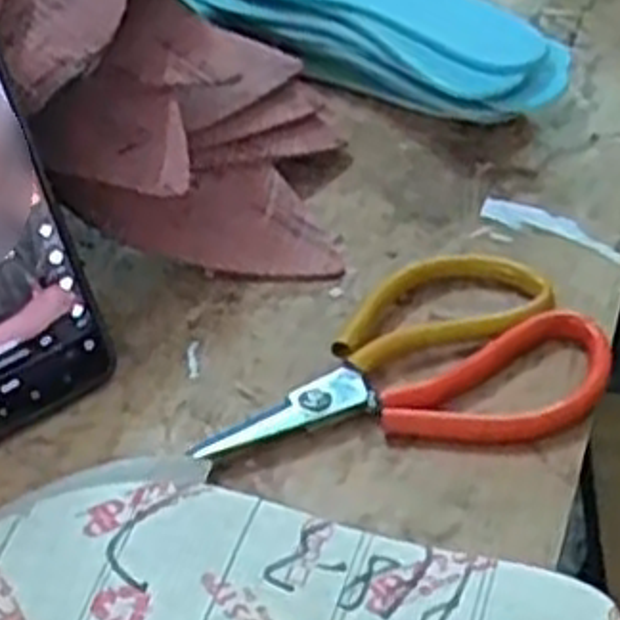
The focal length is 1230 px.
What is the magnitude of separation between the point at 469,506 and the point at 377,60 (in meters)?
0.284

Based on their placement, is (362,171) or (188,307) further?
(362,171)

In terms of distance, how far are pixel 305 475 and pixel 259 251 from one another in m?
0.133

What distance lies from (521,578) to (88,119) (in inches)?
10.56

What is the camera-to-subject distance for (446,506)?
0.463 metres

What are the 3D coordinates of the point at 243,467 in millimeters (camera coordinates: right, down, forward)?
(-26, 62, 479)

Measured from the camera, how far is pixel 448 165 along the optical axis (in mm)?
625

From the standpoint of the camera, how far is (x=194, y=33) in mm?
566

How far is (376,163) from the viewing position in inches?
24.95

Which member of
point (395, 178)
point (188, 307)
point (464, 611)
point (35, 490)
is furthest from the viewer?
point (395, 178)

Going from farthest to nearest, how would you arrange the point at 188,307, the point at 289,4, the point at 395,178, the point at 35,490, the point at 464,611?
the point at 289,4 > the point at 395,178 > the point at 188,307 > the point at 35,490 > the point at 464,611

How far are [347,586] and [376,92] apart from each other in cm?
32.7

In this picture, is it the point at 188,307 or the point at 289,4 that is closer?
the point at 188,307

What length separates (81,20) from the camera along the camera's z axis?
0.513 m

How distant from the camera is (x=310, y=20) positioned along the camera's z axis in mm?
682

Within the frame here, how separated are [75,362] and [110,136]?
0.341ft

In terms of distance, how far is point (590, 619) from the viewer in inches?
16.47

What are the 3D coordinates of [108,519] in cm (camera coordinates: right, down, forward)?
(-7.5, 7.8, 44.9)

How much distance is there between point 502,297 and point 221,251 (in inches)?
5.06

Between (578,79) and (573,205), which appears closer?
(573,205)

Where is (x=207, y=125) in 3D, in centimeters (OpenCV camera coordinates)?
(-4.8, -8.6, 58.2)

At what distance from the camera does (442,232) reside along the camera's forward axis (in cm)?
58.7

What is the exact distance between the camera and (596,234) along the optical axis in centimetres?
59.2
